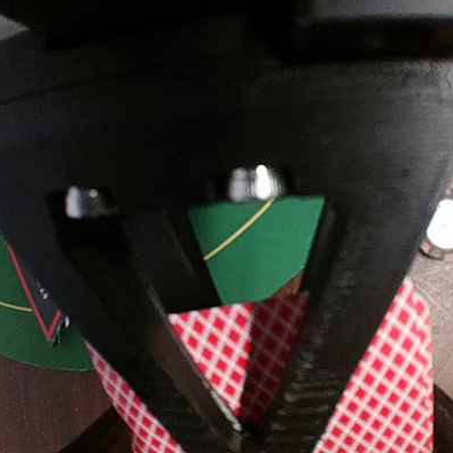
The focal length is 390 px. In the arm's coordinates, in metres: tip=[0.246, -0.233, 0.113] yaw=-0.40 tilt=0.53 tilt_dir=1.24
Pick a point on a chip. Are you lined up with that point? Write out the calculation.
Chip: pixel (452, 231)
Going straight down, the gripper lands at: (287, 407)
Error right in the image ≈ 0.085 m
Error up in the image ≈ 0.050 m
Image right, in the arm's axes = (cos(yaw), sin(yaw)) = (cos(-0.40), sin(-0.40)) = (0.921, -0.389)
Image up, in the arm's axes = (-sin(yaw), cos(yaw)) = (0.389, 0.921)
Move = error right × image right + error up × image up = 0.085 × (0.921, -0.389) + 0.050 × (0.389, 0.921) = (0.098, 0.013) m
New position = tip + move = (0.246, -0.233) + (0.098, 0.013) = (0.344, -0.220) m
Length of the move = √(0.098² + 0.013²) = 0.099 m
Lined up (within 0.02 m)? 0.099 ≥ 0.02, so no
